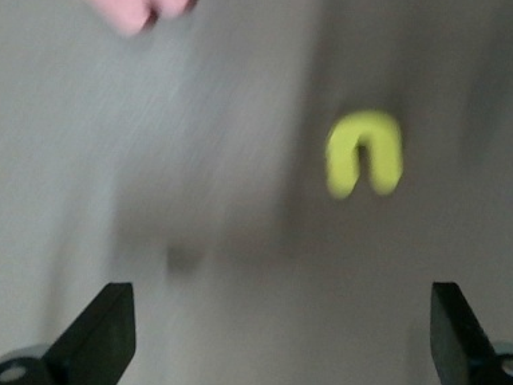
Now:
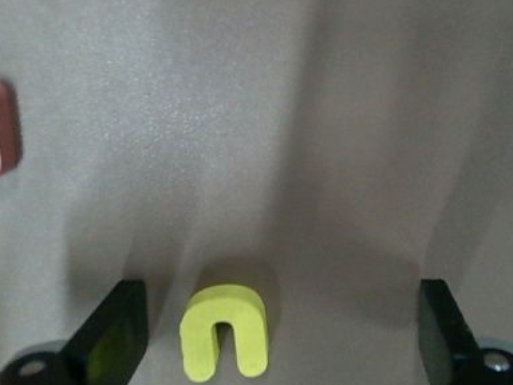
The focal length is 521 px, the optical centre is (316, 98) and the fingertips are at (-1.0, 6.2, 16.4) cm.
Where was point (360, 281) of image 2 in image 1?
[470, 114]
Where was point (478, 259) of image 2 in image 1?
out of view
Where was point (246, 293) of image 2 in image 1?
[381, 120]
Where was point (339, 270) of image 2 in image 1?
[454, 104]
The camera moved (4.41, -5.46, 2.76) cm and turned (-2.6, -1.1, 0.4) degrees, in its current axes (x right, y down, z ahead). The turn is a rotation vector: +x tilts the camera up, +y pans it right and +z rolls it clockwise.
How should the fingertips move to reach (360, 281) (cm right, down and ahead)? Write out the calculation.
Same point in image 1: (470, 114)
Lens distortion: small
With the camera's turn undone = (470, 114) rotated by (2.6, 1.1, -0.4) degrees = (481, 89)
Parallax in y = 89 − 281 = -192 px
Pixels from centre = 89 − 98 = -9 px
Depth = (focal length × move down − pixels from centre × move ahead) ÷ parallax = (521 × (-5.46) − (-9) × 2.76) ÷ (-192) = (-2844.66 − (-24.84)) ÷ (-192) = -2819.82 ÷ (-192) = 14.7 cm
Right of the camera = (x − centre x) × depth ÷ focal length = (360 − 316) × 14.7 ÷ 521 = 1.2 cm
Down from the camera = (y − centre y) × depth ÷ focal length = (281 − 98) × 14.7 ÷ 521 = 5.2 cm
From the fingertips = (right, down, depth) − fingertips = (1.2, 5.2, 14.7) − (-1.0, 6.2, 16.4) = (2.2, -1.0, -1.7) cm
Would the fingertips close on that exact spot? maybe
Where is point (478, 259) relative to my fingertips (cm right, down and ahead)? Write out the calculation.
Same point in image 1: out of view, so can't triangulate
Depth ≈ 14.9 cm
Right of the camera = (x − centre x) × depth ÷ focal length = (478 − 316) × 14.9 ÷ 521 = 4.6 cm
Down from the camera = (y − centre y) × depth ÷ focal length = (259 − 98) × 14.9 ÷ 521 = 4.6 cm
From the fingertips = (right, down, depth) − fingertips = (4.6, 4.6, 14.9) − (-1.0, 6.2, 16.4) = (5.6, -1.6, -1.5) cm
Would the fingertips close on that exact spot? no
